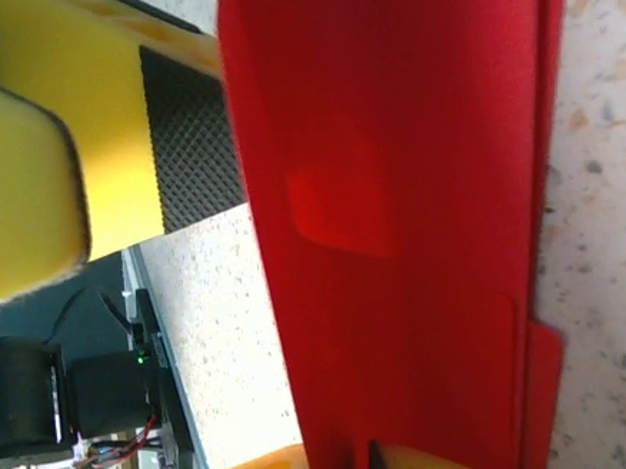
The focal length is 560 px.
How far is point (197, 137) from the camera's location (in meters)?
0.085

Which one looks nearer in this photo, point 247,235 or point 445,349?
point 445,349

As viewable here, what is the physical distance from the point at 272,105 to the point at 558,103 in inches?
1.50

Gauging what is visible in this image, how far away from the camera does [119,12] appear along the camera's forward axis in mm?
103

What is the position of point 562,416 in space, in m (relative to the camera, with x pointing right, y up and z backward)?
(0.033, -0.024, -0.070)

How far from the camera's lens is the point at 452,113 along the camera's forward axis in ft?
0.246

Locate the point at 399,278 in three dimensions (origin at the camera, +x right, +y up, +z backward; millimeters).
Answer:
(13, -7, -85)

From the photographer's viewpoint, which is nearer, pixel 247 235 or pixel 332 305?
pixel 332 305

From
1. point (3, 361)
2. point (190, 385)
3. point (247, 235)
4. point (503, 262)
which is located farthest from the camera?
point (3, 361)

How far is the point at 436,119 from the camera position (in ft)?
0.252

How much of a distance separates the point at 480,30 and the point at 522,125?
0.013 meters

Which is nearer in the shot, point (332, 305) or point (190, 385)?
point (332, 305)

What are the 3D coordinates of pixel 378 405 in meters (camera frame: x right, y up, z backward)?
(0.010, -0.028, -0.088)

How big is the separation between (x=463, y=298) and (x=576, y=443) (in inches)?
0.93

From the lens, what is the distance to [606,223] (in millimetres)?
62

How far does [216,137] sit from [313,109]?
1.5cm

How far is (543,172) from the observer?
6.9 centimetres

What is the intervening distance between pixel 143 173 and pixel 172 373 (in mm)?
359

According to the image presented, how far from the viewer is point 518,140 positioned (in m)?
0.069

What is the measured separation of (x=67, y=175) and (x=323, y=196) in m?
0.041

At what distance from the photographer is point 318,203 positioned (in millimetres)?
86

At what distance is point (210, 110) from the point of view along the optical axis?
8.3 cm

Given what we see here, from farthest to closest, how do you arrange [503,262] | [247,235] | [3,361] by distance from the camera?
[3,361]
[247,235]
[503,262]
